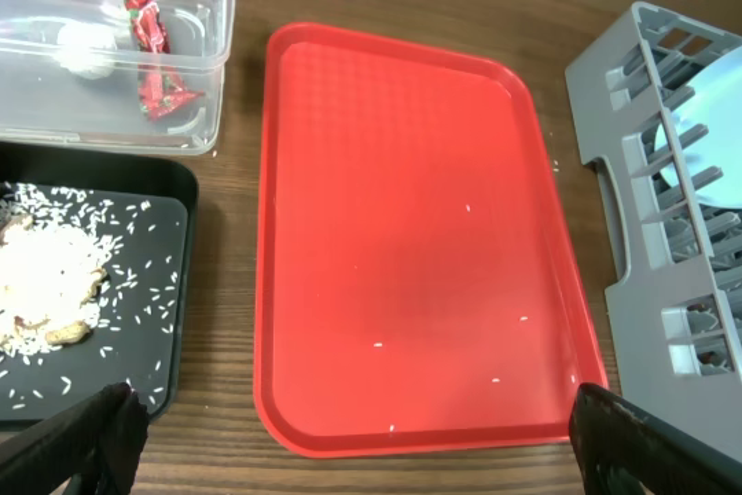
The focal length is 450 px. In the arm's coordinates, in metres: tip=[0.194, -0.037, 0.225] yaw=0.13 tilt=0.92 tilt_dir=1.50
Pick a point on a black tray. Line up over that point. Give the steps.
Black tray: at (129, 179)
Going straight down, the gripper lands at: (262, 441)
Gap right in the image ≈ -0.119 m
Gap up in the image ≈ 0.179 m
Image right, in the arm's axes = (cos(yaw), sin(yaw)) = (cos(0.13), sin(0.13)) = (0.992, 0.130)
Image up, in the arm's axes = (-sin(yaw), cos(yaw)) = (-0.130, 0.992)
Move = gap right × image right + gap up × image up = -0.119 × (0.992, 0.130) + 0.179 × (-0.130, 0.992) = (-0.141, 0.162) m
Target = tip + move = (0.194, -0.037) + (-0.141, 0.162) = (0.053, 0.125) m
Distance to move = √((-0.141)² + 0.162²) = 0.215 m
Lined up to begin with (within 0.02 m)? 0.215 ≥ 0.02, so no
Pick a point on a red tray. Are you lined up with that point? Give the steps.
Red tray: at (426, 344)
Going straight down, the gripper lands at: (262, 441)
Gap right in the image ≈ 0.125 m
Gap up in the image ≈ 0.075 m
Image right, in the arm's axes = (cos(yaw), sin(yaw)) = (cos(0.13), sin(0.13)) = (0.992, 0.130)
Image up, in the arm's axes = (-sin(yaw), cos(yaw)) = (-0.130, 0.992)
Move = gap right × image right + gap up × image up = 0.125 × (0.992, 0.130) + 0.075 × (-0.130, 0.992) = (0.114, 0.091) m
Target = tip + move = (0.194, -0.037) + (0.114, 0.091) = (0.308, 0.054) m
Distance to move = √(0.114² + 0.091²) = 0.146 m
Lined up (within 0.02 m)? 0.146 ≥ 0.02, so no
